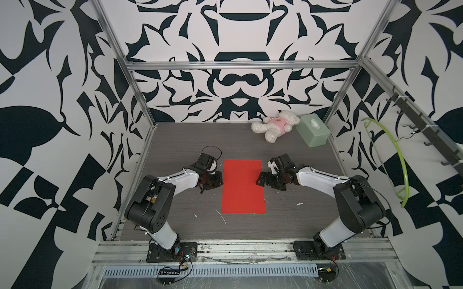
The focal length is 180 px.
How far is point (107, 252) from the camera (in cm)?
76.5
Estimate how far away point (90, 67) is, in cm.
72.6
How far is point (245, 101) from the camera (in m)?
1.144
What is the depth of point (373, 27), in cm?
82.1
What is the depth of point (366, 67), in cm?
86.4
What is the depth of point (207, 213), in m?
0.859
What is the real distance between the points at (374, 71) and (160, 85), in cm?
107.3
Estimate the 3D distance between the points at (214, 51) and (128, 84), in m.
0.508
